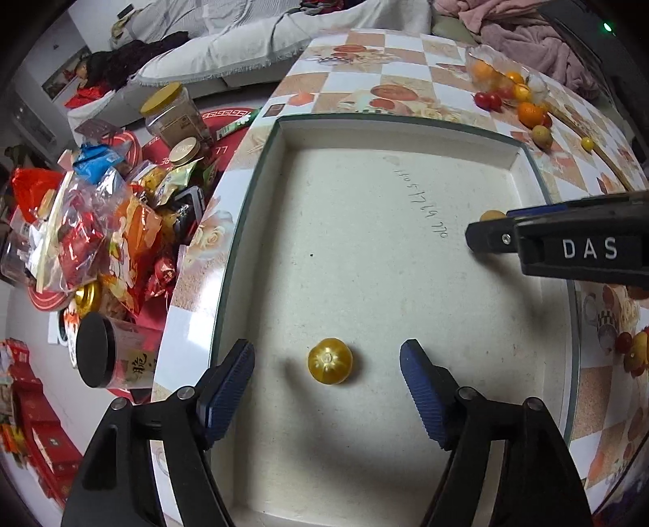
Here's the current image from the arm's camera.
(1) Does point x=256, y=423 appear deeper in the image than point x=181, y=340? Reply YES or NO.
Solution: NO
(2) How far back from point x=221, y=469 is point x=423, y=129 along the optical axis?
Solution: Approx. 2.2 inches
(3) Which is more close to camera, point x=362, y=475 or point x=415, y=186?
Solution: Point x=362, y=475
(4) What's the as-the-crow-flies distance from point x=221, y=469 to point x=423, y=129?
Solution: Approx. 10.6 inches
(5) what is distance of point x=507, y=418 to the camera
Solution: Approx. 2.3 inches
(6) If I drew a straight line from point x=181, y=340 to point x=256, y=423, how long would it be?
Solution: Approx. 3.2 inches
